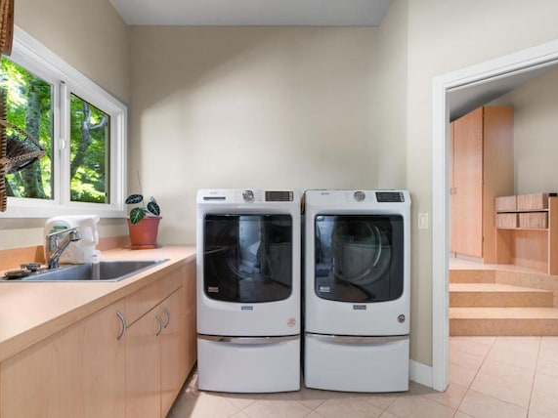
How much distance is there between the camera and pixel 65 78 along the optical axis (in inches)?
69.4

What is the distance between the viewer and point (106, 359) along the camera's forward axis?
942 millimetres

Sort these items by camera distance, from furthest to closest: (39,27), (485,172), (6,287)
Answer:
(485,172) → (39,27) → (6,287)

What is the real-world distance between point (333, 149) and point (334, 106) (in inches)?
15.2

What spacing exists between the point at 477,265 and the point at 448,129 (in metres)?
2.48

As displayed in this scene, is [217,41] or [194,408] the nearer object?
[194,408]

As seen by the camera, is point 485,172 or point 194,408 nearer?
point 194,408

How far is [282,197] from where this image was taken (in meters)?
1.78

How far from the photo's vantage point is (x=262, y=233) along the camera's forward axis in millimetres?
1789

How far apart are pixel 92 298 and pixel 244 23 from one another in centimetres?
251

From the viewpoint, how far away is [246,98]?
250cm

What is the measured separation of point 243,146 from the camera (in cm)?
251

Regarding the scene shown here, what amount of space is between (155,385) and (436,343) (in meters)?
1.70

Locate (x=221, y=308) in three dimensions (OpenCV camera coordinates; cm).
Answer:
(-36, 62, 176)

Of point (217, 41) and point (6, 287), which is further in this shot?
point (217, 41)

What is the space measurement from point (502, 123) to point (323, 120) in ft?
8.96

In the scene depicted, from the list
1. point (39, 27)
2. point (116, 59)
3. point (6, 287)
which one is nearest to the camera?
point (6, 287)

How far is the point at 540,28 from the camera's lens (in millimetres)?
1499

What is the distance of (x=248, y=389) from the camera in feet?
5.77

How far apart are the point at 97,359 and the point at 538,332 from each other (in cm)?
354

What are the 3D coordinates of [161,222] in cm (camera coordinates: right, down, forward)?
(-104, 12, 250)

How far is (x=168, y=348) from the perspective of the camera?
150 centimetres

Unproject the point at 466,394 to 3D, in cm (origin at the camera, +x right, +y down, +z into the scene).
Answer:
(121, 120, 181)
